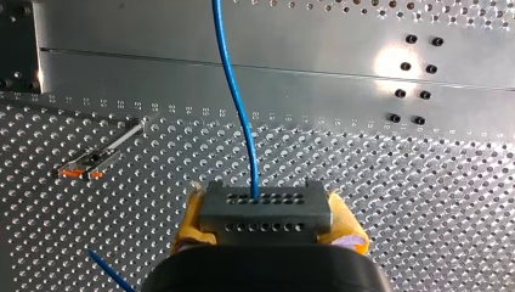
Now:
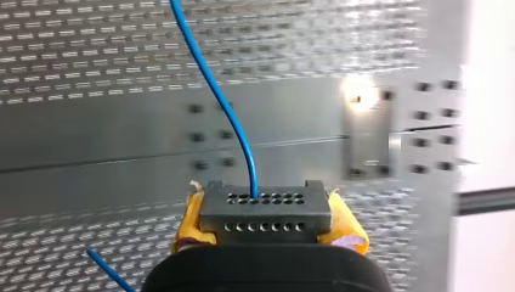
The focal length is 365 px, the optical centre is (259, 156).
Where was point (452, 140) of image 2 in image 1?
out of view
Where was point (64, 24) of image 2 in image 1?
out of view
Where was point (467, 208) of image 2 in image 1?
out of view
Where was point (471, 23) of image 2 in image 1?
out of view
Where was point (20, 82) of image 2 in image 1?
out of view
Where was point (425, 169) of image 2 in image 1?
out of view
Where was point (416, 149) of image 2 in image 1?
out of view
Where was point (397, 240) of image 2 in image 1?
out of view
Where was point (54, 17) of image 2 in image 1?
out of view
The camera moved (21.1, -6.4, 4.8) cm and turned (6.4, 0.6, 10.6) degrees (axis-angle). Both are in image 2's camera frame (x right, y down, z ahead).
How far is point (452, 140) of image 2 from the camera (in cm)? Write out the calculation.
In image 1: out of view, so can't triangulate
Depth by eye ≈ 40.5 cm
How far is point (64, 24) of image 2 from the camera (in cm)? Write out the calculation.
In image 1: out of view, so can't triangulate
Depth by eye ≈ 35.8 cm
